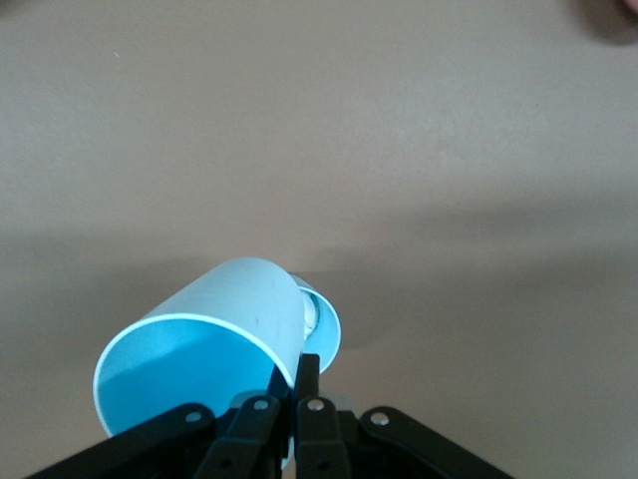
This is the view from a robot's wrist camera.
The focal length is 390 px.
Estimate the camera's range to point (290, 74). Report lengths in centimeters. Approximately 32.5 cm.
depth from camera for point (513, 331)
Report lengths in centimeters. Approximately 40.0 cm.
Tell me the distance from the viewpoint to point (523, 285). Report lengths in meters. Approximately 0.393 m.
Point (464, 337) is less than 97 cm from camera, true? Yep.
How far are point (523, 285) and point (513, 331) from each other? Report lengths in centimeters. Approximately 4.9 cm.
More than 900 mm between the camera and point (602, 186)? Nope.
